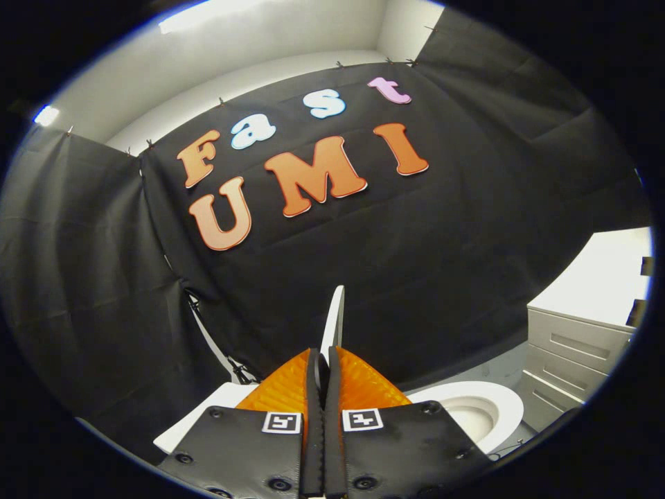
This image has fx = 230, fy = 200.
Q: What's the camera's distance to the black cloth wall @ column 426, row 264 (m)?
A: 0.924 m
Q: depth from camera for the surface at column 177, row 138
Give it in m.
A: 1.023 m
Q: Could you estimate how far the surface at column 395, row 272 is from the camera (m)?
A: 0.935 m
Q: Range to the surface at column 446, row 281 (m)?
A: 0.921 m
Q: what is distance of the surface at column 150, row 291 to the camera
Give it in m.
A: 0.804 m
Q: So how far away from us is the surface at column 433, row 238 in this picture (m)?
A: 0.918 m
